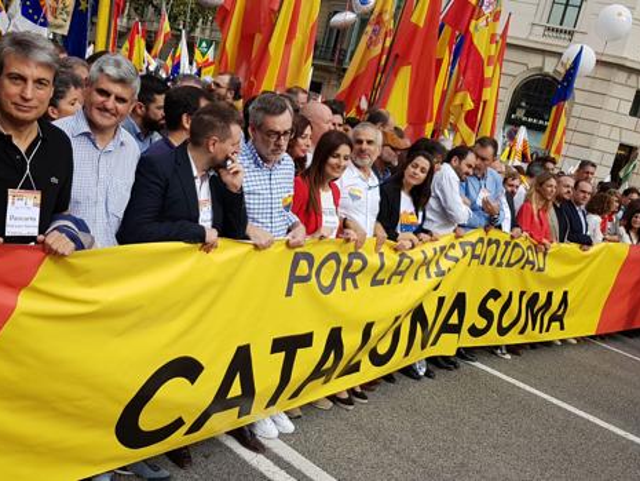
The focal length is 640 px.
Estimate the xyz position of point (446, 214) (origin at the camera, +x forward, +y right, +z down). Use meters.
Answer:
(5.57, 1.09, -0.23)

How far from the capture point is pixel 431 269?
4.98m

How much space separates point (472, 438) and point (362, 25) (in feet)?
126

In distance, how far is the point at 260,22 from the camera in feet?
22.5

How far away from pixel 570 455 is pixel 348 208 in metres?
2.28

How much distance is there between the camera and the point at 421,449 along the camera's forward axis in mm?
4020

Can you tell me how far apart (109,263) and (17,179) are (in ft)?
1.63

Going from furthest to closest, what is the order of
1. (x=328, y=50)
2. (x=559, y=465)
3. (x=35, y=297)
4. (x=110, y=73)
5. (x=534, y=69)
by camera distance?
1. (x=328, y=50)
2. (x=534, y=69)
3. (x=559, y=465)
4. (x=110, y=73)
5. (x=35, y=297)

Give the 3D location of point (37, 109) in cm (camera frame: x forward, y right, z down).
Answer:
(232, -105, -49)

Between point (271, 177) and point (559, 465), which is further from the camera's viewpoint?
point (559, 465)

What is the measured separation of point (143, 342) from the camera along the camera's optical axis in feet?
9.09

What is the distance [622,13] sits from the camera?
17.7 meters

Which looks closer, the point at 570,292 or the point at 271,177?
the point at 271,177

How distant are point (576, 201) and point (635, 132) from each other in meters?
22.1

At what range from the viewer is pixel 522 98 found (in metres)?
28.2

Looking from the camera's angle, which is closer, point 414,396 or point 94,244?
point 94,244

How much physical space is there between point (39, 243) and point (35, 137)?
0.41 meters

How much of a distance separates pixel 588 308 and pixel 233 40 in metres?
5.10

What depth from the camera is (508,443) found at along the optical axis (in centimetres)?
443

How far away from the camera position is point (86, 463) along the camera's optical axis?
2.72m

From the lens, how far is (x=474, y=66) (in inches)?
368

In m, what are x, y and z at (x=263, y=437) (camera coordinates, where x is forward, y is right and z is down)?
(3.71, -0.33, 1.15)

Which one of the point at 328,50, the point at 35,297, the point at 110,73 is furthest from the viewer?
the point at 328,50
